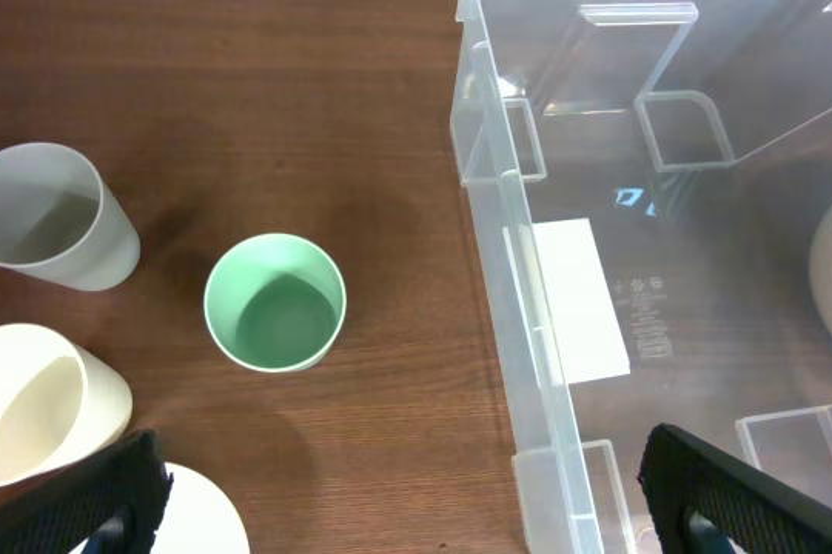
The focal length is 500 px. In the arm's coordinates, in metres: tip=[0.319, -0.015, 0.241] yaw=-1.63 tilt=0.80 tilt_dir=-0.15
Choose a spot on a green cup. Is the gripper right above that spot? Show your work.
Green cup: at (276, 291)
Where the gripper would land: (372, 455)
Gap right in the image ≈ -0.069 m
Gap up in the image ≈ 0.106 m
Image right, in the arm's axes = (cos(yaw), sin(yaw)) = (cos(-1.63), sin(-1.63)) = (-0.059, -0.998)
Image up, in the arm's axes = (-sin(yaw), cos(yaw)) = (0.998, -0.059)
Move = gap right × image right + gap up × image up = -0.069 × (-0.059, -0.998) + 0.106 × (0.998, -0.059) = (0.110, 0.063) m
Goal = tip + move = (0.319, -0.015) + (0.110, 0.063) = (0.429, 0.048) m
Length of the move = √(0.110² + 0.063²) = 0.127 m
Lined up (within 0.02 m)? 0.127 ≥ 0.02, so no
